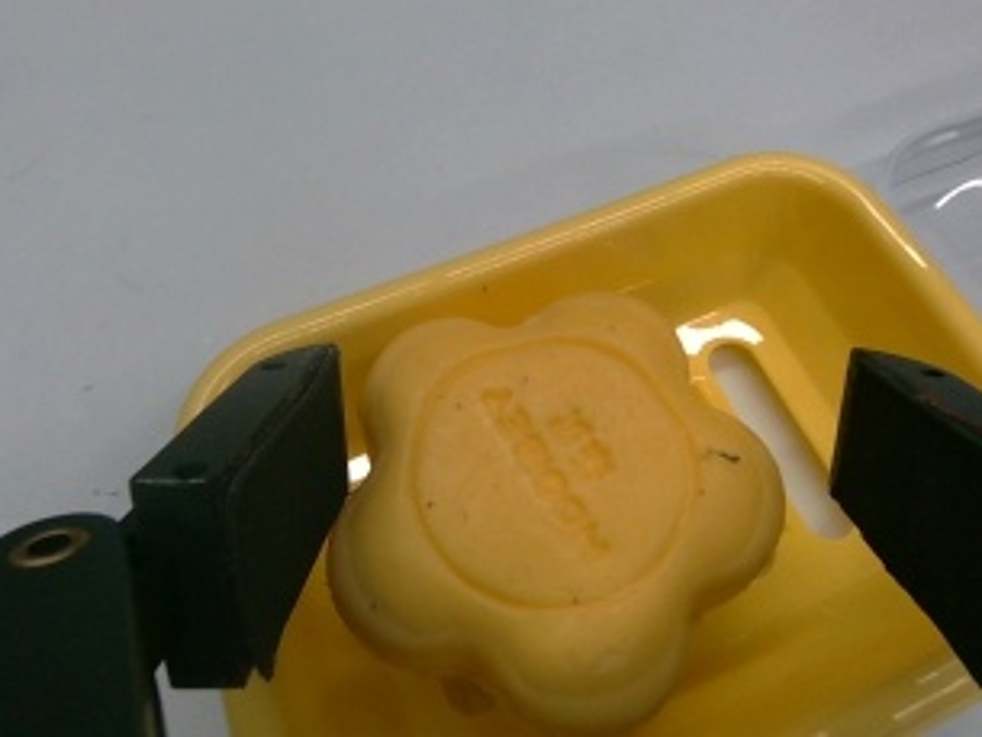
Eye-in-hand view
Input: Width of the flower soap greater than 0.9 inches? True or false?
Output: True
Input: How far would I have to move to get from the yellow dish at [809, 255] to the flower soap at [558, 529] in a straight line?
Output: 3.2 inches
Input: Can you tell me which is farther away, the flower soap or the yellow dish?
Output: The yellow dish
